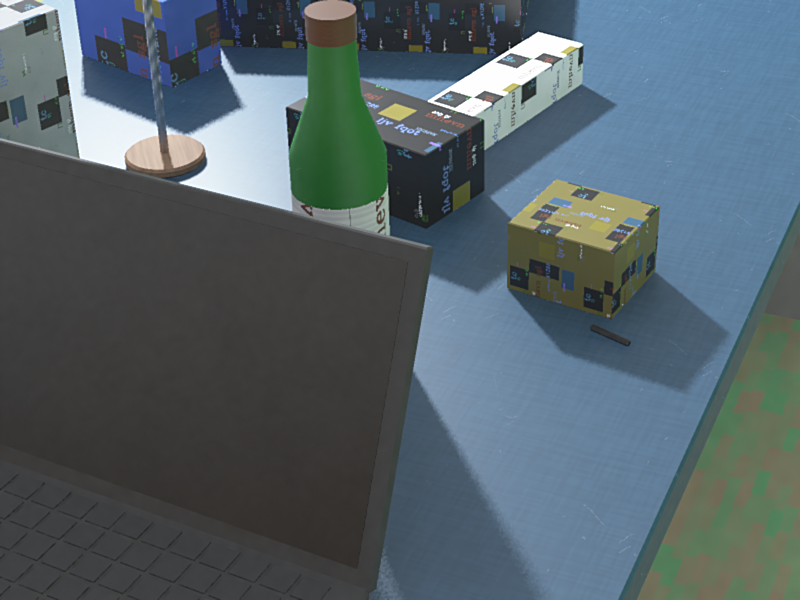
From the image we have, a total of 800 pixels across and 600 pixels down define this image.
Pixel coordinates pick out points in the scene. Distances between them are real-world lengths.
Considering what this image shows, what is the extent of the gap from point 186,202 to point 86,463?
0.166m

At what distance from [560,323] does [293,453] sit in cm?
28.0

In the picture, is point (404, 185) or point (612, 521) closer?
point (612, 521)

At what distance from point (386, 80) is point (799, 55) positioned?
365mm

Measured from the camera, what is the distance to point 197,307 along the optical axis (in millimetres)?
858

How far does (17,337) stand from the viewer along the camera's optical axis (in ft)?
3.006

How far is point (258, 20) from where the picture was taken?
1.436m

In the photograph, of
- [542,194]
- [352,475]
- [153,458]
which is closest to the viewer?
[352,475]

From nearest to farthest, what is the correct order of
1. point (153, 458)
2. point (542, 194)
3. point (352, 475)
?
point (352, 475) → point (153, 458) → point (542, 194)

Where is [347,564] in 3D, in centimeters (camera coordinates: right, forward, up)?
(-2.7, 83.6, -13.8)

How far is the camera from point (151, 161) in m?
1.252

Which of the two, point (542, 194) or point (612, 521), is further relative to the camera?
point (542, 194)

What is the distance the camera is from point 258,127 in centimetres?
131.5

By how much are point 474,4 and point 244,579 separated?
0.707m

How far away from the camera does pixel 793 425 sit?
1.948 metres

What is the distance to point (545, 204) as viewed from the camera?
3.573 ft

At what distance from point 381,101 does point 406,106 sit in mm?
21

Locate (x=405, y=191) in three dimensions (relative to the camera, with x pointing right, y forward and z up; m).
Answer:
(0.004, 1.165, 0.079)

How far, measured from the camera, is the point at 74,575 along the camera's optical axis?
848 millimetres

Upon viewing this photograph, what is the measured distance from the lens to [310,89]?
945mm

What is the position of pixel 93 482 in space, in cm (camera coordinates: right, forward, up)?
(-17.4, 90.5, -10.3)

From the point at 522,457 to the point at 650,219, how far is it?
0.721 feet
